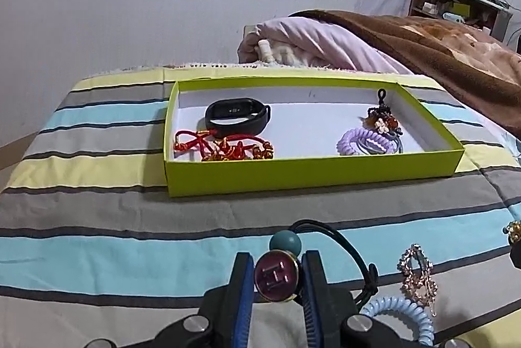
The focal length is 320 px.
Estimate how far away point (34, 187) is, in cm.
22.9
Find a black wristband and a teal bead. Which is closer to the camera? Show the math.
Black wristband: pixel (255, 111), depth ≈ 33.6 cm
Teal bead: pixel (284, 239), depth ≈ 12.8 cm
Depths: 12.8 < 33.6
Answer: teal bead
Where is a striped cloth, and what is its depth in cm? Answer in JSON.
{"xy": [84, 251], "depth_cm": 19.2}
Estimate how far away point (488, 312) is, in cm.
18.2
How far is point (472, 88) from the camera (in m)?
0.629
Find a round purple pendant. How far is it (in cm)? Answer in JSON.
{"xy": [275, 270], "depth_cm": 11.3}
